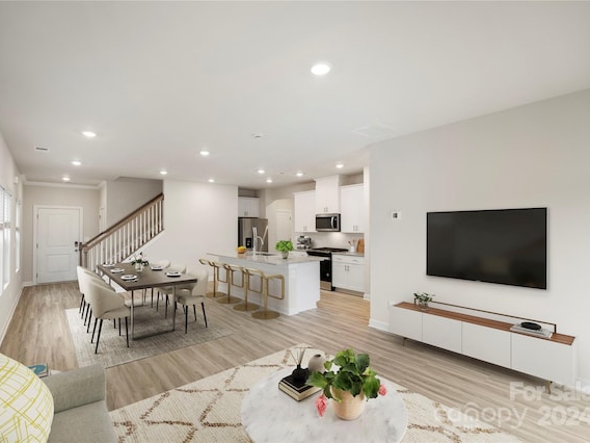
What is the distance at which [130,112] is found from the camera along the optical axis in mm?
3226

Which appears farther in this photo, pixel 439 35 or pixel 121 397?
pixel 121 397

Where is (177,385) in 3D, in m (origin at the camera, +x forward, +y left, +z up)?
(2.91, 1.12, -1.55)

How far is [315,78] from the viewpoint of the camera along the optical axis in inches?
99.8

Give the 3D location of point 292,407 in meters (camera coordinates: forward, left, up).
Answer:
(1.85, 0.02, -1.10)

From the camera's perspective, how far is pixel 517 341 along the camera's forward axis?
2.99m

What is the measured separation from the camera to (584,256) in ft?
9.60

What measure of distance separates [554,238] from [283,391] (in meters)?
2.94

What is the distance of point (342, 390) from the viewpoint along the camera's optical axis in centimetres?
167

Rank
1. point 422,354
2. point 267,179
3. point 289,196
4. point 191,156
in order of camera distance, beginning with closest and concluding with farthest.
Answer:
point 422,354, point 191,156, point 267,179, point 289,196

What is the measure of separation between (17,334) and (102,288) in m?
1.77

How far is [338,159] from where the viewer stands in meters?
5.62

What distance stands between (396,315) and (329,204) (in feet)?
12.8

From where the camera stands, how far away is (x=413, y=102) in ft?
10.1

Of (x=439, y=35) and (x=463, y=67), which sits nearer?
(x=439, y=35)

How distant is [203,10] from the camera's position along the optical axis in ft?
5.63

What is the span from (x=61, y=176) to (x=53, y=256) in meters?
2.40

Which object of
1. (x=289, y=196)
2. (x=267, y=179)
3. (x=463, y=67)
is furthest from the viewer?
(x=289, y=196)

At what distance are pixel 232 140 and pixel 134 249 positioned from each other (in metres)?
4.82

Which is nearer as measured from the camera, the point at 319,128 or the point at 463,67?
the point at 463,67

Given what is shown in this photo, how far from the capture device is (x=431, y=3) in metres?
1.72

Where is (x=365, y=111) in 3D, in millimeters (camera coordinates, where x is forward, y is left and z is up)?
(3285, -730, 1149)

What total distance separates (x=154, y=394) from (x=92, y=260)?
577 centimetres
